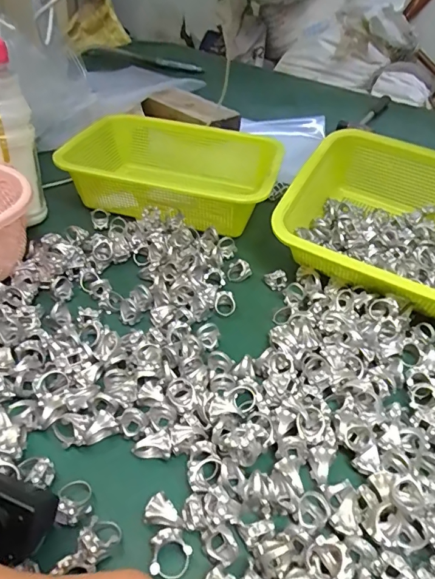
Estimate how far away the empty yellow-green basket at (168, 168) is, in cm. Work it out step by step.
Edge pixels: (56, 149), (271, 191)
Actual size ~ 29.6 cm
Size in the image = sqrt((271 - 56)**2 + (191 - 149)**2) = 219 px
Focal length ~ 420 px
Distance = focal length * actual size / size in the image = 420 * 29.6 / 219 = 56.8 cm
